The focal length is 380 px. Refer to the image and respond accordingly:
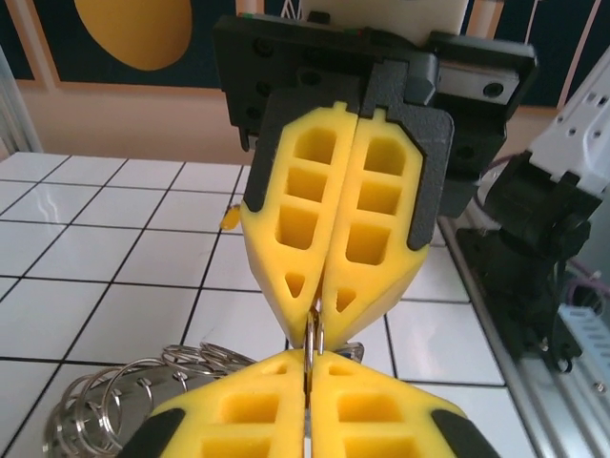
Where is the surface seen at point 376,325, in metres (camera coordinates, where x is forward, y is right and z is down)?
(0.384, 0.074, 0.096)

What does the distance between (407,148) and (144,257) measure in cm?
41.5

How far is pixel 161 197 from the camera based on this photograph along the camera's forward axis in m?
0.557

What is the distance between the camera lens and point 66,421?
0.275m

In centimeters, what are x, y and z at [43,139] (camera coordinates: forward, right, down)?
(69.6, -48.4, -17.0)

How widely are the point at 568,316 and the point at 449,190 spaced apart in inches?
14.30

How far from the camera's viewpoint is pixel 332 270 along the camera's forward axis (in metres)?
0.096

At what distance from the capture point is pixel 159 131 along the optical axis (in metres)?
0.679

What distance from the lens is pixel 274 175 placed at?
4.03 inches

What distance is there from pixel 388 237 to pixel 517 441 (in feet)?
0.979

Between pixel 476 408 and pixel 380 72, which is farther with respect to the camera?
pixel 476 408

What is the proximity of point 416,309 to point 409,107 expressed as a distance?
0.334 metres

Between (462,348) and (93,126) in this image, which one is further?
(93,126)

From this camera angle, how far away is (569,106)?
332 mm

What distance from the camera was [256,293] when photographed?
41.2 centimetres

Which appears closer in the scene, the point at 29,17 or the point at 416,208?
the point at 416,208

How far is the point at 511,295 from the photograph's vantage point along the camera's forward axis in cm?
40.5

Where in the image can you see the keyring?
(315, 334)
